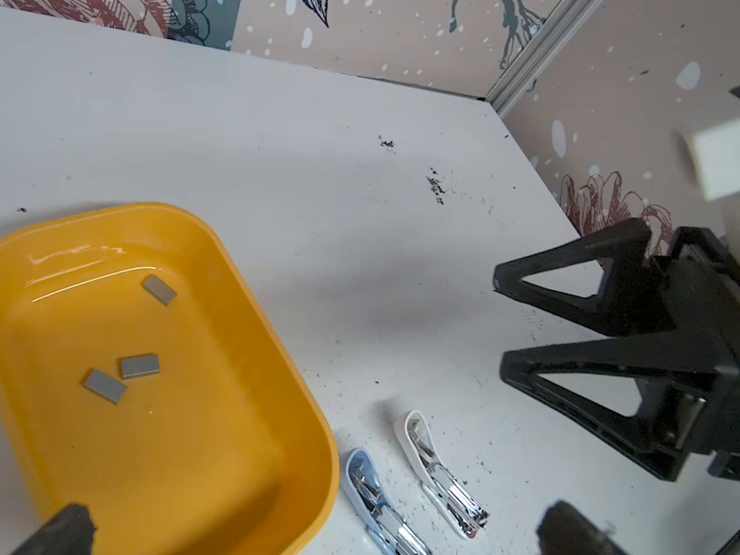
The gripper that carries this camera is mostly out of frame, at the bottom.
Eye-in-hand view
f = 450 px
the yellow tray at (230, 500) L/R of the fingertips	Left
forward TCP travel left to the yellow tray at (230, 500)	6.1 in
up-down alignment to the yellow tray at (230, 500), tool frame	7.6 in down
